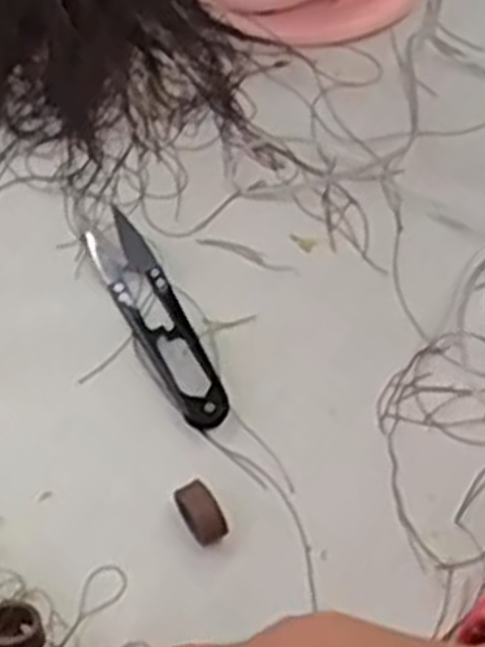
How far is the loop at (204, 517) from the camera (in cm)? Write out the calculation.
Edges: (185, 484), (217, 543)
Physical size ≈ 2.3 cm
Size in pixels = sqrt((217 - 185)^2 + (543 - 484)^2) = 67 px
Focal length ≈ 1060 px
Depth = focal length * physical size / size in pixels = 1060 * 2.3 / 67 = 36.4 cm
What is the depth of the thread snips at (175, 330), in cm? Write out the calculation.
Edges: (112, 207), (226, 417)
Physical size ≈ 9.3 cm
Size in pixels = sqrt((226 - 112)^2 + (417 - 207)^2) = 239 px
Depth = focal length * physical size / size in pixels = 1060 * 9.3 / 239 = 41.2 cm
